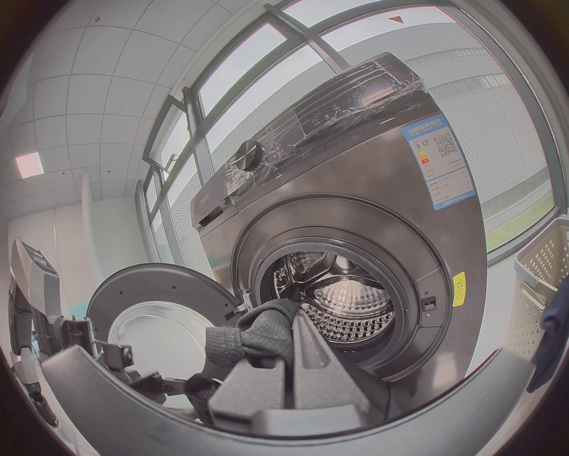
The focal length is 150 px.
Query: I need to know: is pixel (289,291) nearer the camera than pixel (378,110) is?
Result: no
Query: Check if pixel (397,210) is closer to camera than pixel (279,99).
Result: yes
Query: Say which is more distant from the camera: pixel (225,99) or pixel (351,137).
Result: pixel (225,99)
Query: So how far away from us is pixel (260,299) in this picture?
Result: 33.9cm
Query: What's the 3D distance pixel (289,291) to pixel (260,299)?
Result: 28.6cm
